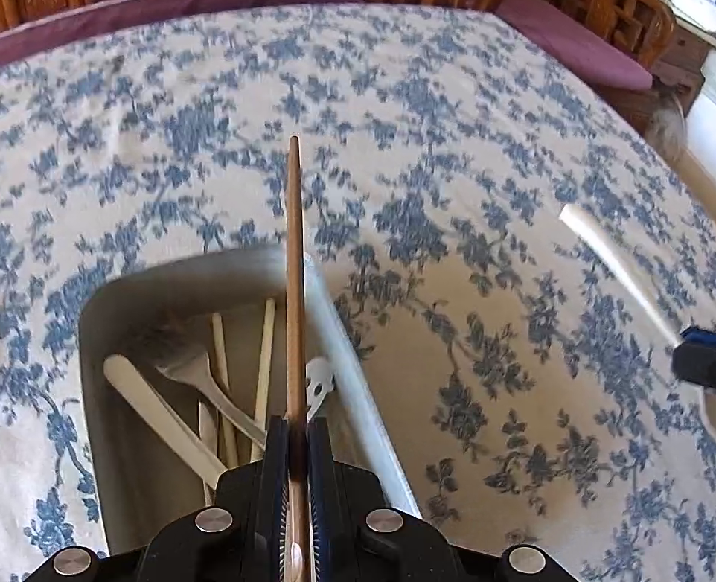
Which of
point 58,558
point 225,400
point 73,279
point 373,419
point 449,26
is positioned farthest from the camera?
point 449,26

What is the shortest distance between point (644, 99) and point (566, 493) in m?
1.301

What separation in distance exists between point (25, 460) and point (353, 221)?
0.876 ft

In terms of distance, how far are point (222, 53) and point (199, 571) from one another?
53.6cm

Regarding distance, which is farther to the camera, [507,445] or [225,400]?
[507,445]

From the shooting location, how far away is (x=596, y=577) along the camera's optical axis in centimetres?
20.4

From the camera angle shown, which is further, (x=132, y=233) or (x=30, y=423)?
(x=132, y=233)

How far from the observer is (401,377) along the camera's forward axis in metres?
0.262

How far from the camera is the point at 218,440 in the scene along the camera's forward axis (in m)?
0.220

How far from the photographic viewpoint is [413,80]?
1.565ft

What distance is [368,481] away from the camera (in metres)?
0.094

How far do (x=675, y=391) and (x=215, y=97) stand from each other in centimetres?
48.2

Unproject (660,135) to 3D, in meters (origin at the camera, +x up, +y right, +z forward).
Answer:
(0.626, 1.229, 1.468)

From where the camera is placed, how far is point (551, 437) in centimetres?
25.4

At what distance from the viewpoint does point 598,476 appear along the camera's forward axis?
0.793ft

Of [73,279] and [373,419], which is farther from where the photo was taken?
[73,279]

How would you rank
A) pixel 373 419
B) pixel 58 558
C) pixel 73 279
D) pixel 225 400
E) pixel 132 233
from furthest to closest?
pixel 132 233
pixel 73 279
pixel 225 400
pixel 373 419
pixel 58 558

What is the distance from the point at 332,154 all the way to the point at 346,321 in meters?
0.163

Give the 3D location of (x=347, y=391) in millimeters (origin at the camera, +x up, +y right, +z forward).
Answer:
(-49, -5, 223)

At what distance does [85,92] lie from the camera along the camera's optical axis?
1.304 ft

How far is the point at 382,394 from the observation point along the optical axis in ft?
0.833

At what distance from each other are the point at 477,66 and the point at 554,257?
32.5 centimetres

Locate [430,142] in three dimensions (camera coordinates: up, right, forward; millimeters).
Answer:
(137, 69, 405)
